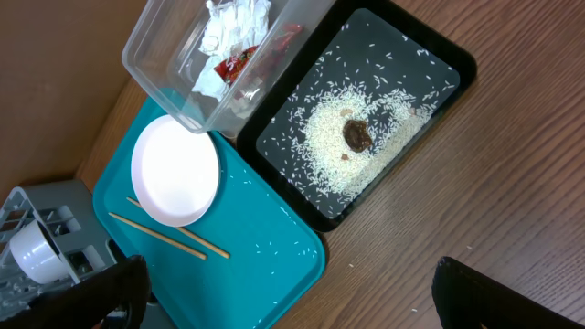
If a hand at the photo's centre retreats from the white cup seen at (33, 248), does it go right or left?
right
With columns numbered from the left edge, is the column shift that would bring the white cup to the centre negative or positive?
positive
